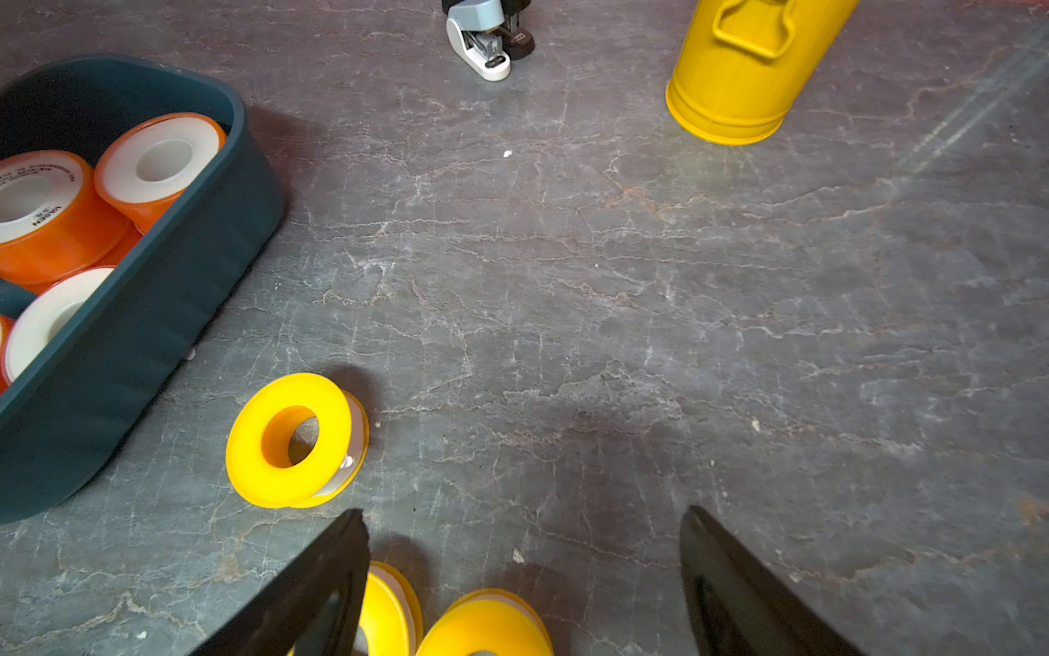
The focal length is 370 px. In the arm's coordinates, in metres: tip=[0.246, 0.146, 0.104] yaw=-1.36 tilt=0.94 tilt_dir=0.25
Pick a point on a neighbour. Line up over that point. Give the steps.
Neighbour: at (392, 613)
Going straight down, the gripper lands at: (528, 527)
Error right in the picture ≈ -0.054 m
Error up in the picture ≈ -0.028 m
Picture right, in the arm's axes = (cos(yaw), sin(yaw)) = (cos(-1.36), sin(-1.36)) = (0.209, -0.978)
Picture up, in the arm's axes = (-sin(yaw), cos(yaw)) = (0.978, 0.209)
Move = error right × picture right + error up × picture up = -0.054 × (0.209, -0.978) + (-0.028) × (0.978, 0.209) = (-0.039, 0.047) m
Target = tip + move = (0.246, 0.146) + (-0.039, 0.047) = (0.207, 0.193) m
Distance to move = √((-0.039)² + 0.047²) = 0.061 m
Lined up before the move (within 0.02 m)? 0.061 ≥ 0.02, so no
